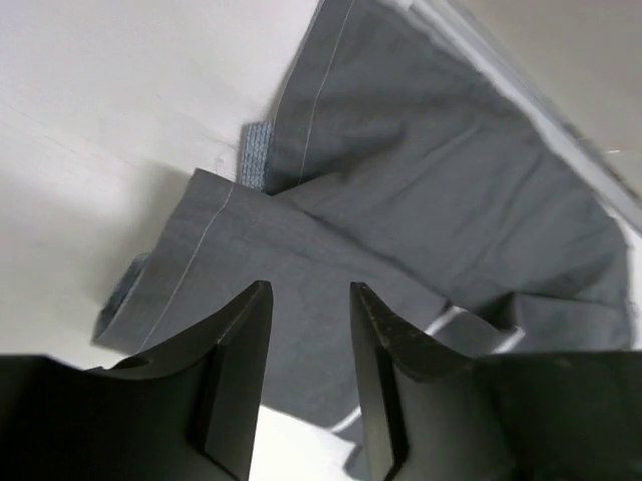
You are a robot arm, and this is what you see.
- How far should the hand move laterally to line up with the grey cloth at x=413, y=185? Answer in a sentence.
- Centering the tool tip on the grey cloth at x=413, y=185 calls for a sideways translation of 6.9cm to the right.
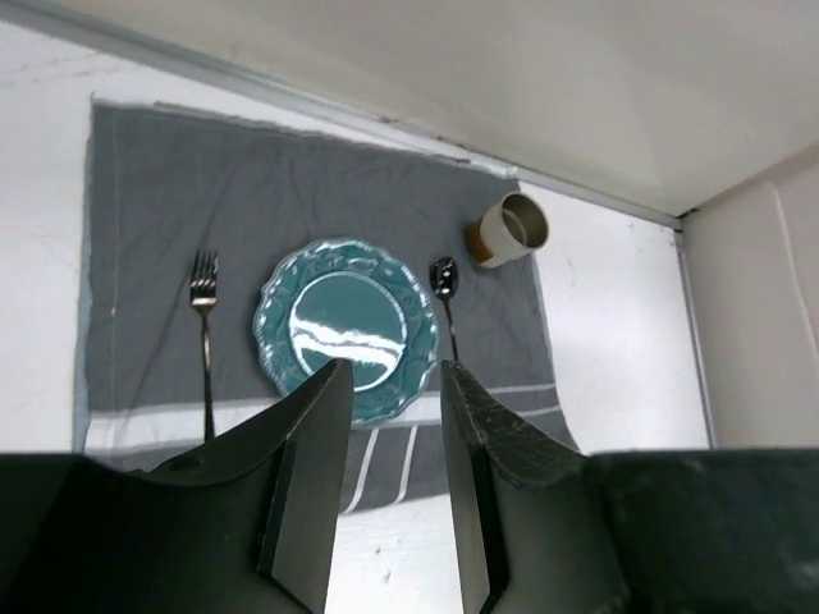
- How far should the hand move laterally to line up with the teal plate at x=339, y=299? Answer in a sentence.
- Centering the tool tip on the teal plate calls for a sideways translation of 7.3cm to the left.
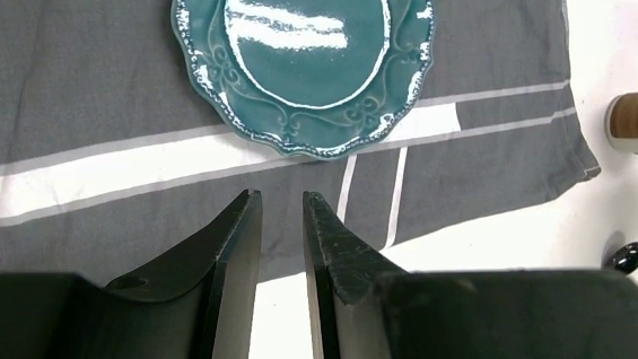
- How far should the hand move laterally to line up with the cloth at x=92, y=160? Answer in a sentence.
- Centering the tool tip on the cloth at x=92, y=160 calls for a sideways translation of 12.3cm to the left.
